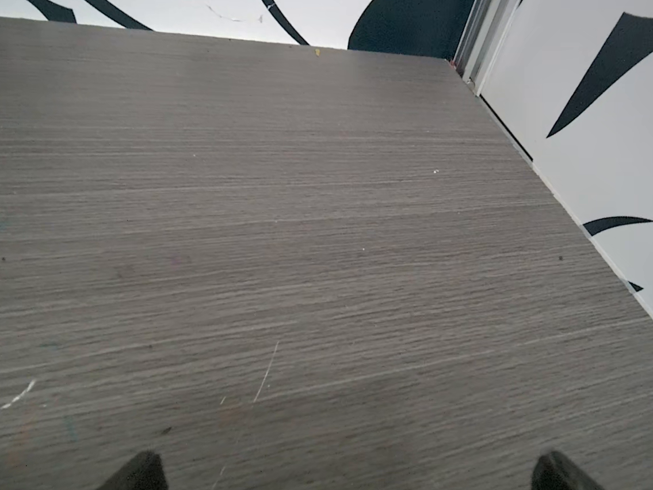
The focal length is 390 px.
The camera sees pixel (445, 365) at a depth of 19.1 cm.
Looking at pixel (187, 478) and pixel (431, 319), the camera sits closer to pixel (187, 478).
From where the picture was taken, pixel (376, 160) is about 29.8 cm away.
